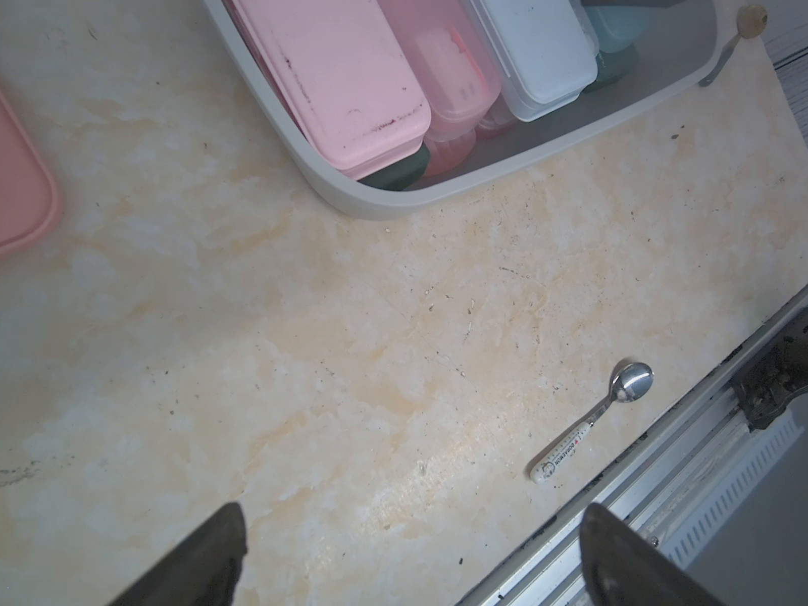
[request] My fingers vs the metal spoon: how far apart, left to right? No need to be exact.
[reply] Right by 204 mm
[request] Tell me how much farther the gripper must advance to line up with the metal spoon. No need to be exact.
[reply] Roughly 207 mm
